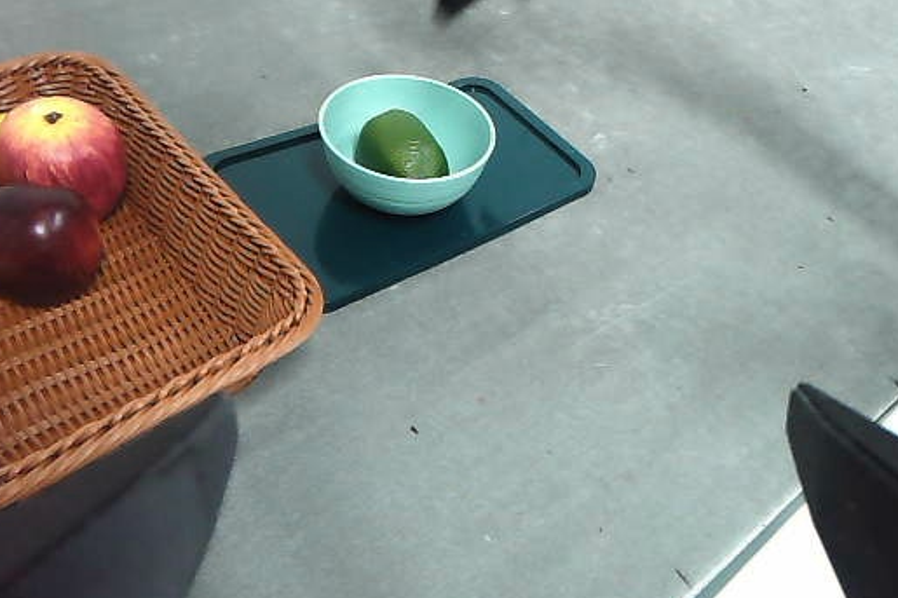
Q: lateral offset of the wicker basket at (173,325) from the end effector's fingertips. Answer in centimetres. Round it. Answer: Left: 19 centimetres.
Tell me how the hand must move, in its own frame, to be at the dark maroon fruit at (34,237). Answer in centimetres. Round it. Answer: Left: 25 centimetres, down: 8 centimetres, forward: 27 centimetres.
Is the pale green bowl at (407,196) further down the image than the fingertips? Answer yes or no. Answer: No.
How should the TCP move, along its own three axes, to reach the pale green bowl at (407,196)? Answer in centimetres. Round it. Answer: Left: 7 centimetres, down: 10 centimetres, forward: 39 centimetres.
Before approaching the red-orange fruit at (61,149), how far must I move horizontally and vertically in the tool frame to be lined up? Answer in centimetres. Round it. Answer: Left: 25 centimetres, down: 5 centimetres.
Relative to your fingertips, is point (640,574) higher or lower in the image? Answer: Lower.
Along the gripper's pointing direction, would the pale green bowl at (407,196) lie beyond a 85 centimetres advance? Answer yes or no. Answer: No.
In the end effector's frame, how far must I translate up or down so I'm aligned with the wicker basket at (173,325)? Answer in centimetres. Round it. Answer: Down: 14 centimetres.
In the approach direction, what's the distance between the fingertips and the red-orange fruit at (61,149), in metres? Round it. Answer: 0.33 metres.
